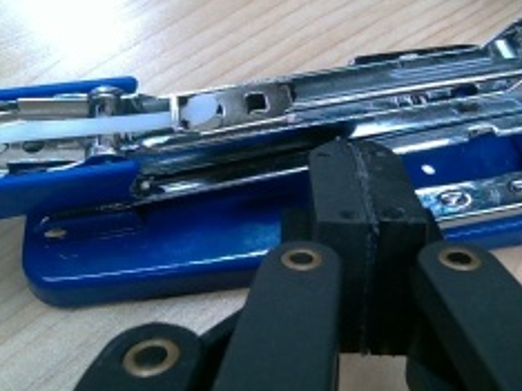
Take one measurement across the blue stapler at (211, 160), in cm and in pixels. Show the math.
Real size ≈ 4.3 cm
Edges: (202, 89), (228, 286)
Size in the image = √((228 - 202)² + (286 - 89)²) = 199 px
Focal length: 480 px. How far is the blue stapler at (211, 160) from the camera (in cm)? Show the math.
Distance = focal length · real size / size in the image = 480 · 4.3 / 199 = 10.4 cm
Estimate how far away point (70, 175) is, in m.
0.090
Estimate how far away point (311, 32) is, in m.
0.161
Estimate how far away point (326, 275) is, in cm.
6.7
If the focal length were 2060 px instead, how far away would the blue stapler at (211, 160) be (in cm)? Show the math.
Distance = focal length · real size / size in the image = 2060 · 4.3 / 199 = 44.5 cm
